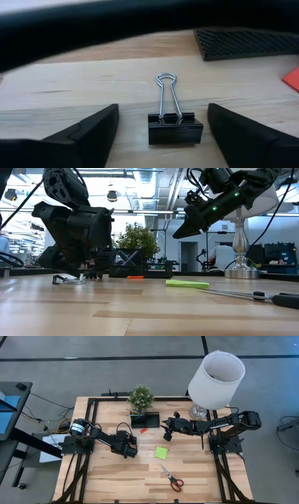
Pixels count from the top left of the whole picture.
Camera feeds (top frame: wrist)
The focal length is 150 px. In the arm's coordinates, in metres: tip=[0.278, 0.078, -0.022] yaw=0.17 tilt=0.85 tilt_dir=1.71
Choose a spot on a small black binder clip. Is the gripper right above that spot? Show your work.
Small black binder clip: pixel (175, 128)
Going straight down, the gripper lands at: (164, 111)
Error right in the image: about 0.004 m
Error up in the image: about -0.016 m
Image right, in the arm's axes = (cos(yaw), sin(yaw)) = (cos(0.17), sin(0.17)) = (0.986, 0.169)
Image up, in the arm's axes = (-sin(yaw), cos(yaw)) = (-0.169, 0.986)
Move = error right * image right + error up * image up = 0.004 * (0.986, 0.169) + (-0.016) * (-0.169, 0.986) = (0.007, -0.015) m
Target = tip + move = (0.278, 0.078) + (0.007, -0.015) = (0.285, 0.063) m
Length of the move = sqrt(0.007^2 + (-0.015)^2) = 0.017 m
Lined up (within 0.02 m)? 0.017 < 0.02, so yes
